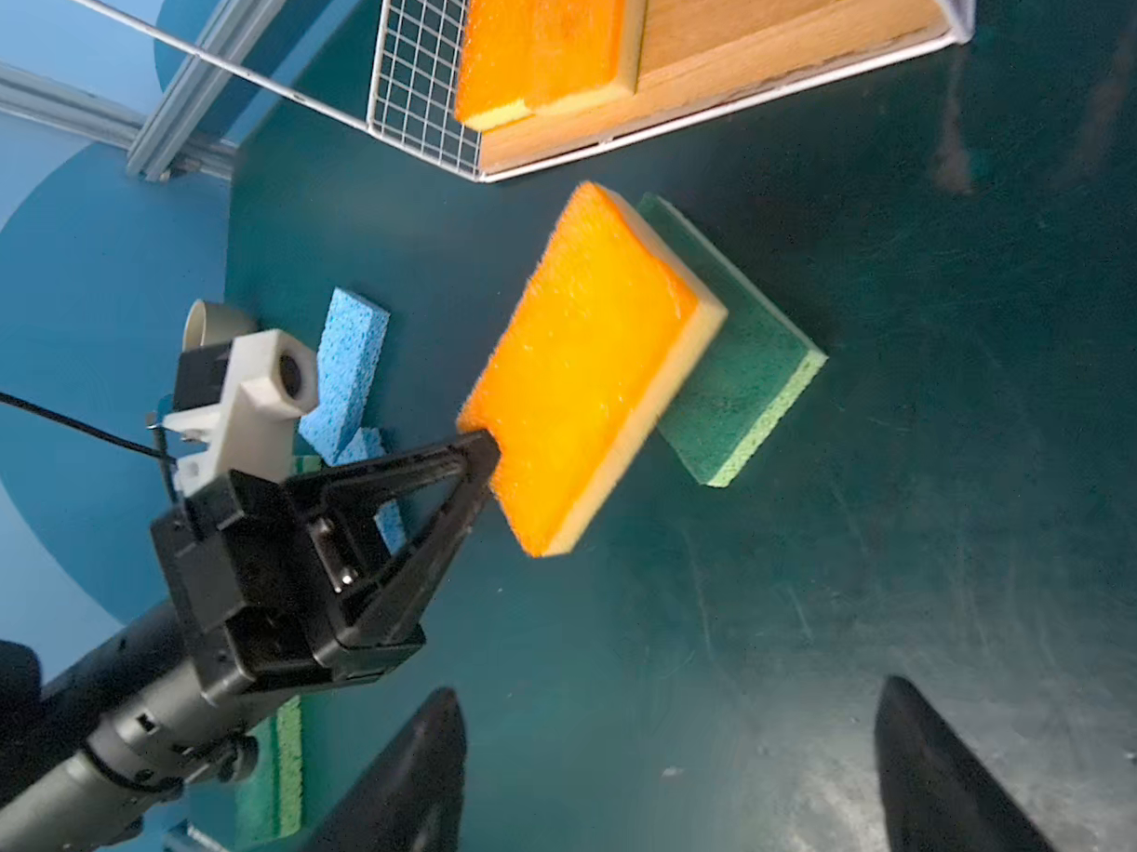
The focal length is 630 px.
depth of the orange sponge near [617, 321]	210mm
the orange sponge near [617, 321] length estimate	115mm
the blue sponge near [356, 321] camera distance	492mm
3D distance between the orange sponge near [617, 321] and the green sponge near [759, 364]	69mm
